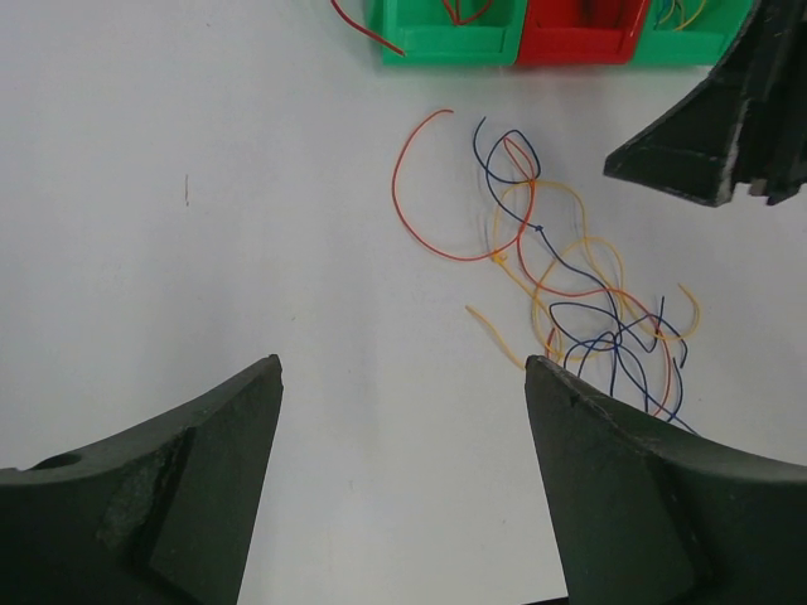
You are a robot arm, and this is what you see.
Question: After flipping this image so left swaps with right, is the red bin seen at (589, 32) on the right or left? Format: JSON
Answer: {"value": "left"}

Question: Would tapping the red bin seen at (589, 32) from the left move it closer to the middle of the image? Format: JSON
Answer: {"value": "no"}

